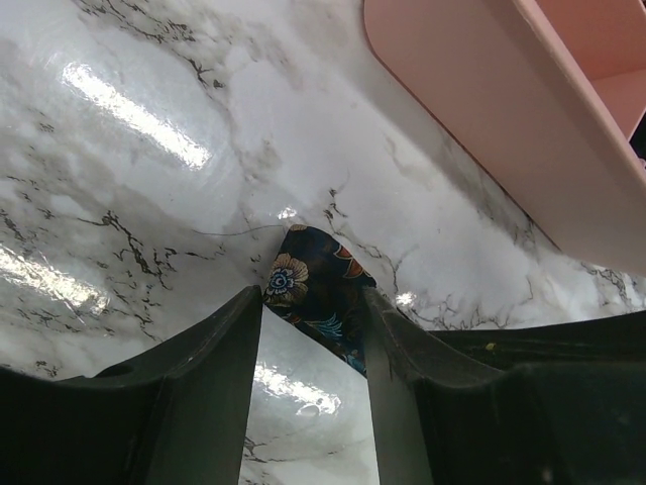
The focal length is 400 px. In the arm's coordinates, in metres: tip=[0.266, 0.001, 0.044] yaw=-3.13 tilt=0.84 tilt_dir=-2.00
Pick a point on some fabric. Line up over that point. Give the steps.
Fabric: pixel (317, 280)
Spot straight below the gripper: (308, 297)
Offset right in the image ~ 0.003 m
Offset up in the image ~ 0.007 m
Image right, in the arm's axes = (cos(yaw), sin(yaw)) = (cos(-3.13), sin(-3.13)) = (-1.000, -0.012)
Image up, in the arm's axes = (-sin(yaw), cos(yaw)) = (0.012, -1.000)
Move = offset right * image right + offset up * image up = 0.003 * (-1.000, -0.012) + 0.007 * (0.012, -1.000) = (-0.003, -0.007) m
Goal = tip + move = (0.266, 0.001) + (-0.003, -0.007) = (0.263, -0.006) m
Distance to move = sqrt((-0.003)**2 + (-0.007)**2) = 0.008 m
Lined up before moving (within 0.02 m)? 0.008 < 0.02, so yes
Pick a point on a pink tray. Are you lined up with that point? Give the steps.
Pink tray: pixel (535, 83)
Spot straight below the gripper: (308, 297)
Offset right in the image ~ 0.069 m
Offset up in the image ~ 0.076 m
Image right, in the arm's axes = (cos(yaw), sin(yaw)) = (cos(-3.13), sin(-3.13)) = (-1.000, -0.012)
Image up, in the arm's axes = (-sin(yaw), cos(yaw)) = (0.012, -1.000)
Move = offset right * image right + offset up * image up = 0.069 * (-1.000, -0.012) + 0.076 * (0.012, -1.000) = (-0.068, -0.077) m
Goal = tip + move = (0.266, 0.001) + (-0.068, -0.077) = (0.198, -0.076) m
Distance to move = sqrt((-0.068)**2 + (-0.077)**2) = 0.103 m
Lined up (within 0.02 m)? 0.103 >= 0.02, so no
